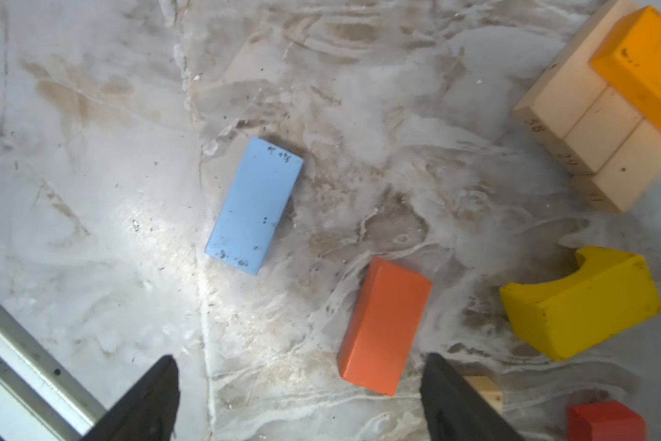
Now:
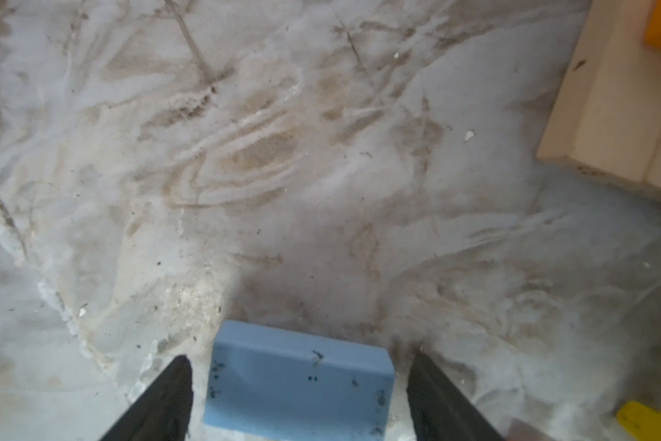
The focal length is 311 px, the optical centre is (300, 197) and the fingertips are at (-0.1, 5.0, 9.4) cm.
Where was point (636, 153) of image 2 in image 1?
[564, 122]
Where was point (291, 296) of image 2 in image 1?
[337, 129]
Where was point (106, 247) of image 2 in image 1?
[232, 43]
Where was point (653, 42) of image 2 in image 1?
[593, 63]
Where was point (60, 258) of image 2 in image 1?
[197, 35]
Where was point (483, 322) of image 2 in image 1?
[445, 198]
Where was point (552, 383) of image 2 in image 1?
[470, 254]
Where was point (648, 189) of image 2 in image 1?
[563, 151]
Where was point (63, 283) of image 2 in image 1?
[192, 52]
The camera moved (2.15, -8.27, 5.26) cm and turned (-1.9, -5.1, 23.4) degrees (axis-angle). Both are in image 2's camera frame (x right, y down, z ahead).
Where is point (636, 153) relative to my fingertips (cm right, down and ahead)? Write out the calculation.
Match in image 1: (564, 122)
Lens distortion: small
Corrected for the turn = (564, 122) rotated by (1.9, 5.1, -23.4) degrees = (559, -10)
Shift in y = -10 - 153 = -163 px
Pixels from centre = -10 - 197 = -207 px
Depth = (focal length * move down - pixels from centre * move ahead) / shift = (311 * (-8.27) - (-207) * 5.26) / (-163) = (-2571.97 - (-1088.82)) / (-163) = -1483.15 / (-163) = 9.1 cm
Right of the camera = (x - centre x) * depth / focal length = (636 - 300) * 9.1 / 311 = 9.8 cm
Down from the camera = (y - centre y) * depth / focal length = (153 - 197) * 9.1 / 311 = -1.3 cm
Offset = (right, down, depth) - fingertips = (9.8, -1.3, 9.1) - (-0.1, 5.0, 9.4) = (9.9, -6.3, -0.3) cm
Between the fingers? no
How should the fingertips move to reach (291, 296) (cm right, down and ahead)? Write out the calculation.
Match in image 1: (337, 129)
Lens distortion: small
Corrected for the turn = (337, 129) rotated by (1.9, 5.1, -23.4) degrees = (332, 103)
Shift in y = 103 - 296 = -193 px
Pixels from centre = 103 - 197 = -94 px
Depth = (focal length * move down - pixels from centre * move ahead) / shift = (311 * (-8.27) - (-94) * 5.26) / (-193) = (-2571.97 - (-494.44)) / (-193) = -2077.53 / (-193) = 10.8 cm
Right of the camera ≈ -0.3 cm
Down from the camera ≈ 3.2 cm
Offset = (right, down, depth) - fingertips = (-0.3, 3.2, 10.8) - (-0.1, 5.0, 9.4) = (-0.2, -1.8, 1.4) cm
Between the fingers? no
